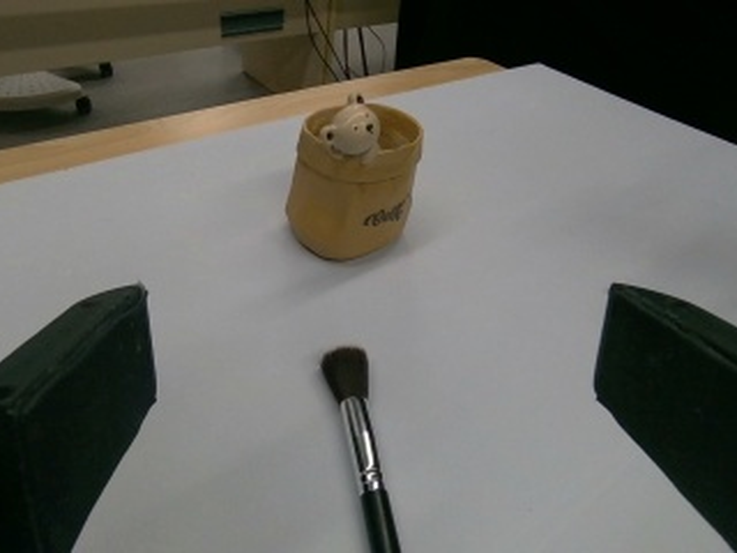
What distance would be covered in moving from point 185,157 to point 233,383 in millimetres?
235

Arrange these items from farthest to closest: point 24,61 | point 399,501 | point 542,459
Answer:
1. point 24,61
2. point 542,459
3. point 399,501

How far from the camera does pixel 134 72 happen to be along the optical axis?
2.02 metres

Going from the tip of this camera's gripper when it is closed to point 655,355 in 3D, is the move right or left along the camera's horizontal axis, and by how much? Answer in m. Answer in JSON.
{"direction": "right", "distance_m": 0.047}

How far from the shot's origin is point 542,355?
0.29 meters

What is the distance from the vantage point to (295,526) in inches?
7.96

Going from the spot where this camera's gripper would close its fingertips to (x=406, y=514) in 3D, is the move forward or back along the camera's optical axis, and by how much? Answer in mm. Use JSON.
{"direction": "forward", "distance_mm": 99}

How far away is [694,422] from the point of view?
7.8cm

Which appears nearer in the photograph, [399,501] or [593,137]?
[399,501]

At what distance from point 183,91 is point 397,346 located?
1.99 m

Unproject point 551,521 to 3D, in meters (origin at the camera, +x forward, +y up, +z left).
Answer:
(0.221, -0.105, -0.078)

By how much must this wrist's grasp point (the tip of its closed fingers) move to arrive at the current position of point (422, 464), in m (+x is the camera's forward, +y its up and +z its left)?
(0.118, -0.079, -0.025)

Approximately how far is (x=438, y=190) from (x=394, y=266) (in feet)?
0.36

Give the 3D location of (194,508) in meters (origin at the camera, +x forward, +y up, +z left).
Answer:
(0.201, -0.096, 0.072)

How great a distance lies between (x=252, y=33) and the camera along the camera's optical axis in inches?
59.59

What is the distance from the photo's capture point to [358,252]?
32.5 cm

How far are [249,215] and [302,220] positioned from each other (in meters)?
0.06

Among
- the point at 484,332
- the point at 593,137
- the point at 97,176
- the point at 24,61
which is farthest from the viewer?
the point at 24,61

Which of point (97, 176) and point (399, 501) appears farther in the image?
point (97, 176)

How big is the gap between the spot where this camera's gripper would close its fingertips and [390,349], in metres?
0.17

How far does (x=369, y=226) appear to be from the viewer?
12.42 inches

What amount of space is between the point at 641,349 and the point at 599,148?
47.8 cm

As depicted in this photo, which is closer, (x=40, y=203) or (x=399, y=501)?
(x=399, y=501)

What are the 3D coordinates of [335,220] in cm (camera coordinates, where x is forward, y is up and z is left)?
(30.8, 3.5, 2.1)

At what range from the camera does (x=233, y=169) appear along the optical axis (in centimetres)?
40.0

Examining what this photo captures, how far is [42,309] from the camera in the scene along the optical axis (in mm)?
266

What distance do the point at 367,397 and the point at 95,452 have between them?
0.19 m
